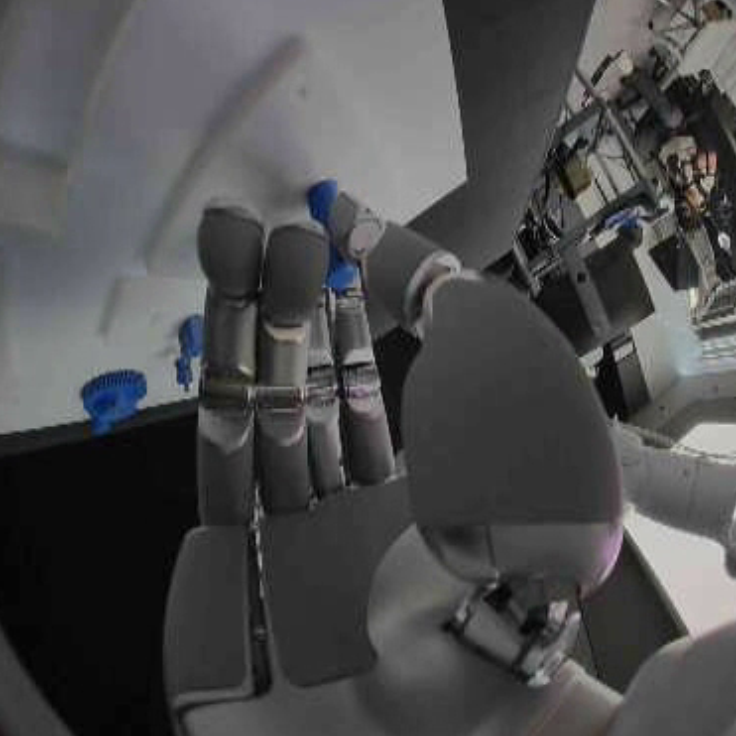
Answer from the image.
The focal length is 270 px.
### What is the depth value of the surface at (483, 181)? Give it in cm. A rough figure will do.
20

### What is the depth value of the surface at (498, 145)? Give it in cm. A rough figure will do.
16

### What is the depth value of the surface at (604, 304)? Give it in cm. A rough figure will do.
83

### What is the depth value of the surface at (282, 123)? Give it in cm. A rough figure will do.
8

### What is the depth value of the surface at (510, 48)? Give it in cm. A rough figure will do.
8

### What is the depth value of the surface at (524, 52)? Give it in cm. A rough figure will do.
8

